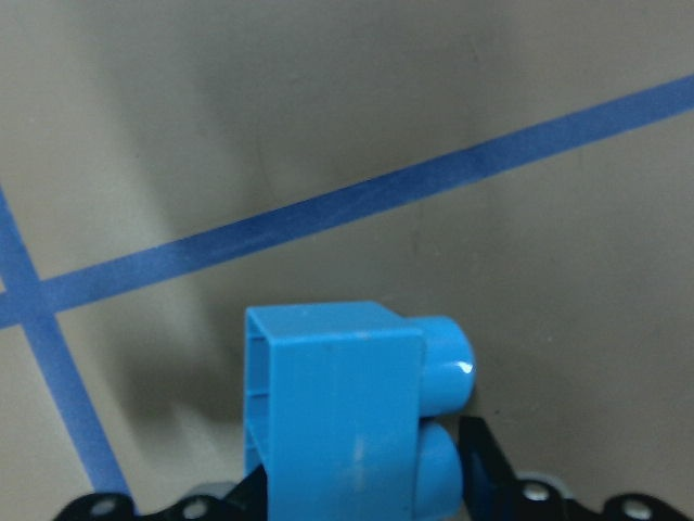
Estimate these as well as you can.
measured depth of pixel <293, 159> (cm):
14
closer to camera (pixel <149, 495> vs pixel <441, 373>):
pixel <441, 373>
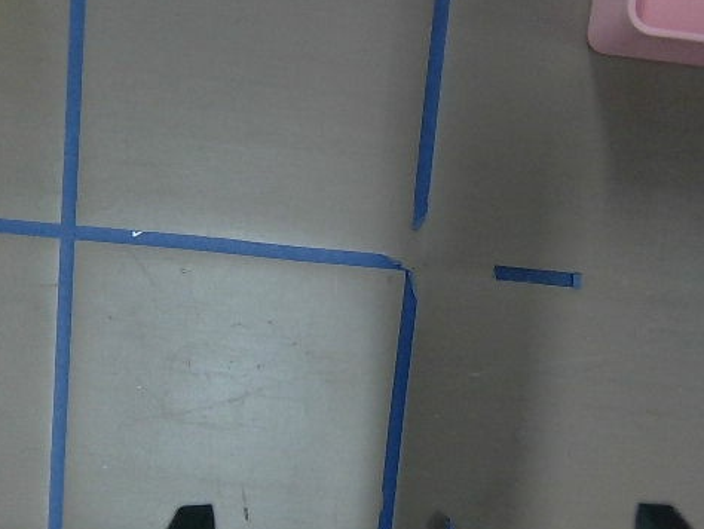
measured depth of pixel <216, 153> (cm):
47
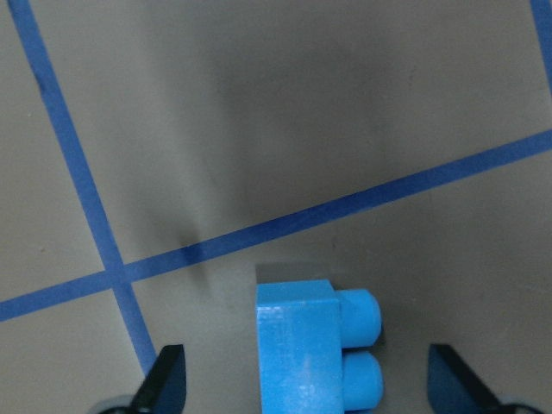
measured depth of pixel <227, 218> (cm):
20
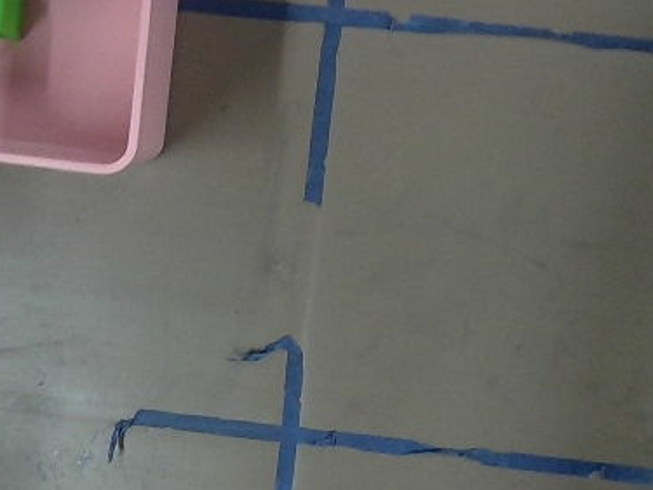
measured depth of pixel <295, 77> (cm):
45
